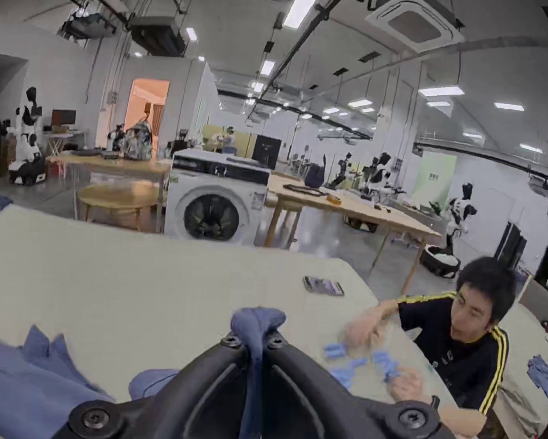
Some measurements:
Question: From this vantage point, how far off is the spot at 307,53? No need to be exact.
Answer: 271 inches

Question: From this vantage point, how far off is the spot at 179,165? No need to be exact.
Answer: 46 inches

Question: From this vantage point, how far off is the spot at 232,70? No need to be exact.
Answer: 273 inches

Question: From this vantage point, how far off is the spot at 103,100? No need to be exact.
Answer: 158 inches

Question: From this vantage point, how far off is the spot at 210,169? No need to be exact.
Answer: 48 inches

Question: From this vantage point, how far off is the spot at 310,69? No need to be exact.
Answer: 293 inches

